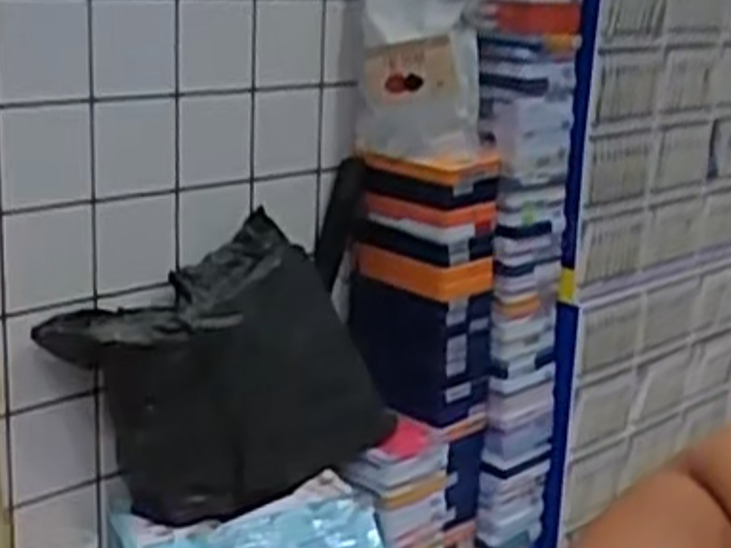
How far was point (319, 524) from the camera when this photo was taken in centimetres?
125.3

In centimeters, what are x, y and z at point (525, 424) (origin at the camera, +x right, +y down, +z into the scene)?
(21.0, 19.7, 155.5)

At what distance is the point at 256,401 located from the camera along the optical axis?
1.35 m

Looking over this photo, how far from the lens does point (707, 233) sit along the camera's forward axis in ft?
5.83

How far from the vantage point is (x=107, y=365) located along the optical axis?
1190 millimetres

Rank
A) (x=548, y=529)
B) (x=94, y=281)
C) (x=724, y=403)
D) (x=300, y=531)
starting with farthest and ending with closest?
(x=724, y=403)
(x=548, y=529)
(x=94, y=281)
(x=300, y=531)

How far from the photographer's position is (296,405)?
139.0 centimetres

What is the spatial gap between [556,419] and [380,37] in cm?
56.2

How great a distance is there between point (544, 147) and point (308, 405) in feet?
1.39

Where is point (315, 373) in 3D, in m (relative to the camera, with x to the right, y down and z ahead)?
(-0.054, 0.109, 1.317)

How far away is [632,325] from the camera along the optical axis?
1.64 meters

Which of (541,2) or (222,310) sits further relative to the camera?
(541,2)

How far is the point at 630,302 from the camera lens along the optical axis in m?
1.63

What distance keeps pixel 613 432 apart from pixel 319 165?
1.852 feet

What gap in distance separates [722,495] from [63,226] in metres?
1.01

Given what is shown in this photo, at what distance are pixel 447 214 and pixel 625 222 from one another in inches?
11.49

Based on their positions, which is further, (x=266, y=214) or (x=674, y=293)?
(x=674, y=293)

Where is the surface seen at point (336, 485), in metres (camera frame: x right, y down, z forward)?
(-0.032, 0.235, 1.328)

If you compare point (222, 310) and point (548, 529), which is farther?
point (548, 529)

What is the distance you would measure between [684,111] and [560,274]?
324 millimetres

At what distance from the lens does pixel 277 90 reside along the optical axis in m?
1.44

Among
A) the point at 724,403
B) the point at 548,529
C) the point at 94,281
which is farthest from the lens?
the point at 724,403

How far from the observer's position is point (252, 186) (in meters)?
1.41
